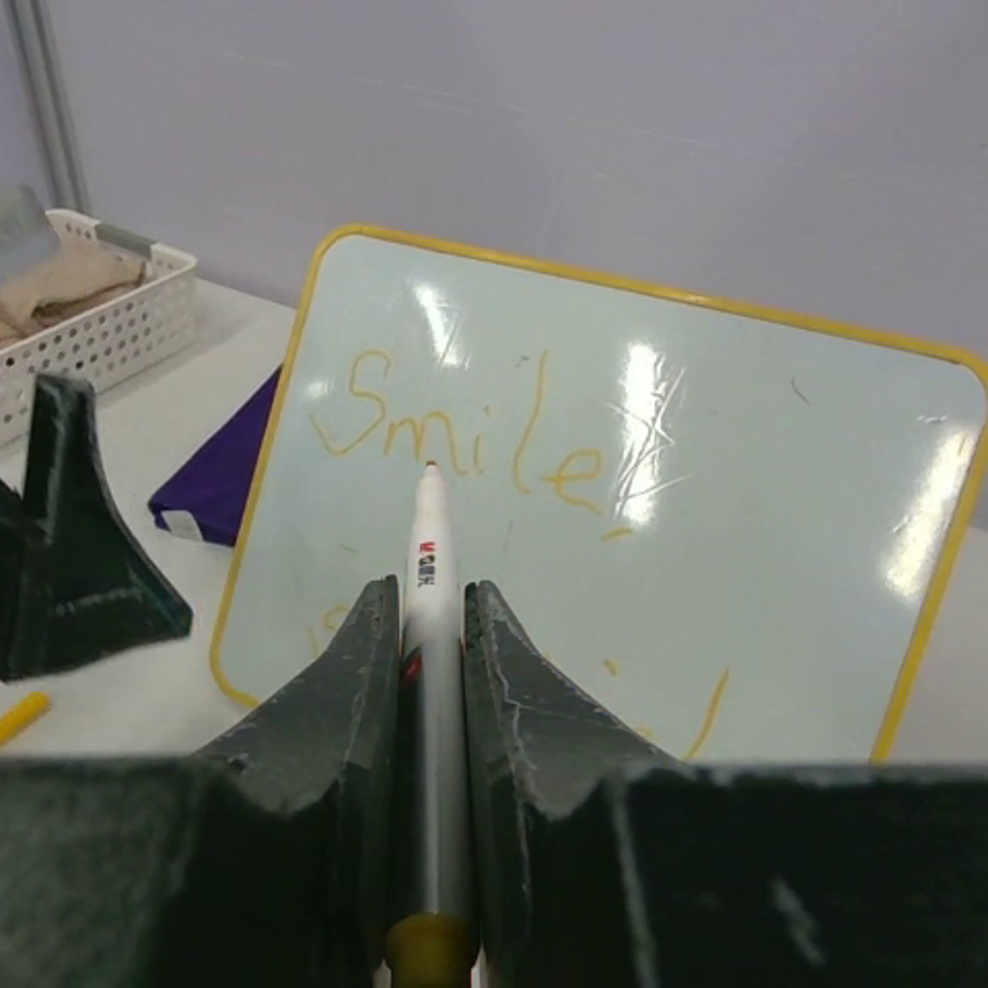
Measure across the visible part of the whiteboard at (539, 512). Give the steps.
Physical size ≈ 34.6 cm
Opposite edges: (262, 455), (937, 596)
Size in the image = sqrt((937 - 262)^2 + (596 - 455)^2) = 690 px
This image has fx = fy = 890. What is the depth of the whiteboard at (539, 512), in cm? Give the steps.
Depth = focal length * physical size / size in the image = 890 * 34.6 / 690 = 44.6 cm
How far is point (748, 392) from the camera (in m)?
0.408
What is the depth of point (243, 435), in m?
0.729
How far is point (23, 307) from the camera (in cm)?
70.7
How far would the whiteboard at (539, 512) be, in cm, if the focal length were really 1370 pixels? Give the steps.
Depth = focal length * physical size / size in the image = 1370 * 34.6 / 690 = 68.7 cm
